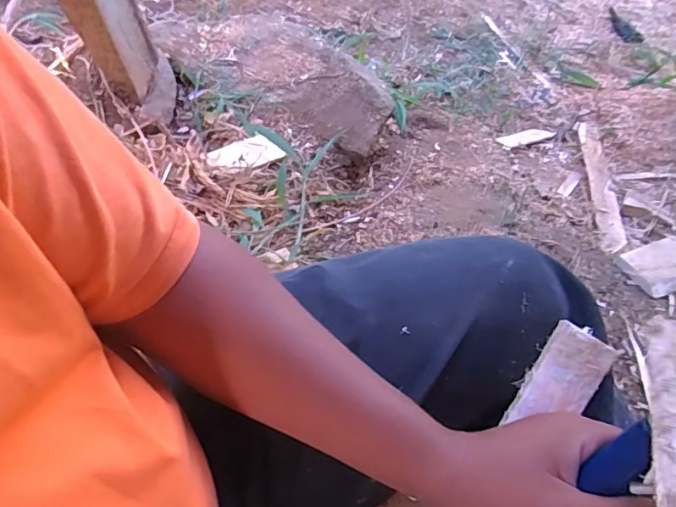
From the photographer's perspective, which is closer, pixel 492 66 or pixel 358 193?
pixel 358 193

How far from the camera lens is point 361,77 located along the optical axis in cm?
90.5

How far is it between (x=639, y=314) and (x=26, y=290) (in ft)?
3.065

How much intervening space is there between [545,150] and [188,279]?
1.134 meters

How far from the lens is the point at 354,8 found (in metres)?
1.462

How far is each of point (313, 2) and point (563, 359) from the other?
1.298 metres

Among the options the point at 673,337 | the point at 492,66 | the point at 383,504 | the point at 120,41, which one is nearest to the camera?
the point at 673,337

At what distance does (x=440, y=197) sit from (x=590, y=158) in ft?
1.701

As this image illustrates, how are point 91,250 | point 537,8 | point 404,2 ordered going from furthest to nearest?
1. point 537,8
2. point 404,2
3. point 91,250

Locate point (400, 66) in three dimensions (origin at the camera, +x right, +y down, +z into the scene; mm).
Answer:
(156, -467, 1296)

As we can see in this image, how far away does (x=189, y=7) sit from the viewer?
1.200 meters

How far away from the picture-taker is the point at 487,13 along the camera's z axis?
160.0 cm

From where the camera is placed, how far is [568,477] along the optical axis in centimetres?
29.1

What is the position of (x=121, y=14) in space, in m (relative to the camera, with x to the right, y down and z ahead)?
(-0.279, -0.308, 0.669)

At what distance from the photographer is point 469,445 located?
1.026 ft

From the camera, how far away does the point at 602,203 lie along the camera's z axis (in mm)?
1104

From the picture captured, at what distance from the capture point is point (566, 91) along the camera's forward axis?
4.575ft

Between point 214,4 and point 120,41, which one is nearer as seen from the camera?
point 120,41

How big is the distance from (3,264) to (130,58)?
0.586 meters

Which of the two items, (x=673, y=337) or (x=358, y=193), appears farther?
(x=358, y=193)

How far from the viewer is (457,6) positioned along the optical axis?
161.3 centimetres

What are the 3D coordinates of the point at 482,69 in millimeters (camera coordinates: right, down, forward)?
(378, -480, 1357)

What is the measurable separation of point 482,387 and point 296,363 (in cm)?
17.1
